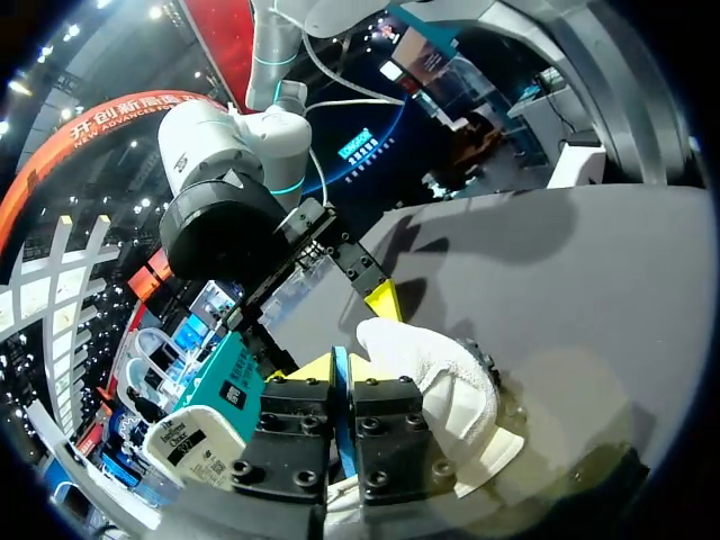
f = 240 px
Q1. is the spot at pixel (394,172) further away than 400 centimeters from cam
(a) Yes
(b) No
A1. b

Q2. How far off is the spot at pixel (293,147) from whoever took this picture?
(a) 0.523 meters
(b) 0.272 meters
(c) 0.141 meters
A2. b

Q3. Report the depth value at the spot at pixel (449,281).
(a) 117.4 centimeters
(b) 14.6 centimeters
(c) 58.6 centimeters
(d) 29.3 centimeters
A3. d

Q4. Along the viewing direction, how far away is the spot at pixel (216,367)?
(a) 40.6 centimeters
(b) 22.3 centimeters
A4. a

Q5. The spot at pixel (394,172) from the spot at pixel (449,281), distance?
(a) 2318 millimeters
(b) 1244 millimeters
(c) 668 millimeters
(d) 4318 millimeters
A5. a

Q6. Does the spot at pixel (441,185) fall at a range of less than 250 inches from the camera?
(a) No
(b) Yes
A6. b

